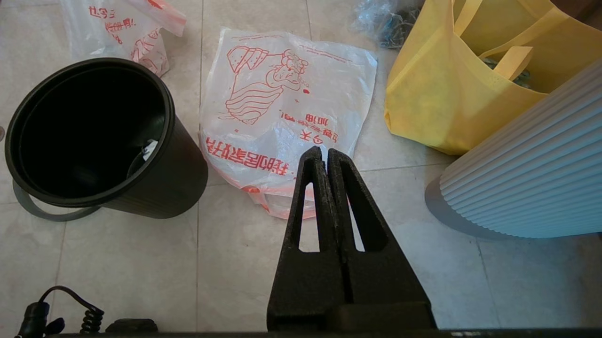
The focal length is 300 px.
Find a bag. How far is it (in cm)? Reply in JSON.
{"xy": [287, 95], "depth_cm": 61.7}
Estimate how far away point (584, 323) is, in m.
0.57
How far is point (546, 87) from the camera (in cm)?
48.5
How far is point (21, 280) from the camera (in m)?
0.61
